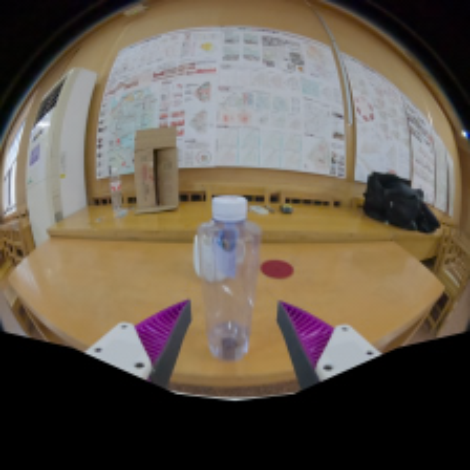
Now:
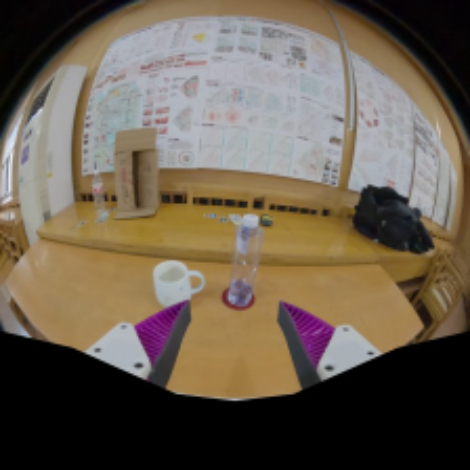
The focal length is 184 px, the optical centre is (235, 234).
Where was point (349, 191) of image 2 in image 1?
[356, 183]
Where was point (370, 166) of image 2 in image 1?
[372, 158]
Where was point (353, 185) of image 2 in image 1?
[359, 176]
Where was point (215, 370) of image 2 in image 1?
[271, 332]
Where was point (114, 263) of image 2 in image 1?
[140, 249]
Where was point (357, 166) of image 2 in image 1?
[360, 158]
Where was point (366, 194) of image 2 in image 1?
[372, 180]
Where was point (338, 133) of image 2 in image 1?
[340, 128]
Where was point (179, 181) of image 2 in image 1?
[197, 180]
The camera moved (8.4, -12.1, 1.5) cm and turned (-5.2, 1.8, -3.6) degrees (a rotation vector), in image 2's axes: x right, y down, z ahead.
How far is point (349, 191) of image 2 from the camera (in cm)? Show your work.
Same point in image 1: (356, 183)
Lens distortion: too large to triangulate
Depth by eye ≈ 101.4 cm
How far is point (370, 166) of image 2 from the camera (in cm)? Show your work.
Same point in image 1: (372, 158)
Lens distortion: too large to triangulate
Depth by eye ≈ 92.6 cm
